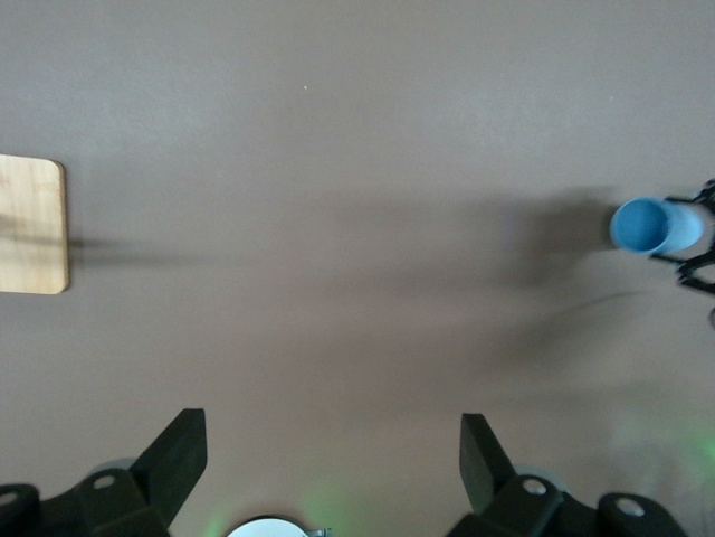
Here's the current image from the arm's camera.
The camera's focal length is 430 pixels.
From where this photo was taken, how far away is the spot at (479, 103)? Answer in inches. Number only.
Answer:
22.8
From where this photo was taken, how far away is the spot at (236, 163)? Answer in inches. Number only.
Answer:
21.2
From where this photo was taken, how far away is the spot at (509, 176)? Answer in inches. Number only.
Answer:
24.1
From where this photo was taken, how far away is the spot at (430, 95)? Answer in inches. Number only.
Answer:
22.2
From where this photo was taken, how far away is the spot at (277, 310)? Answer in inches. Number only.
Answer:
23.4
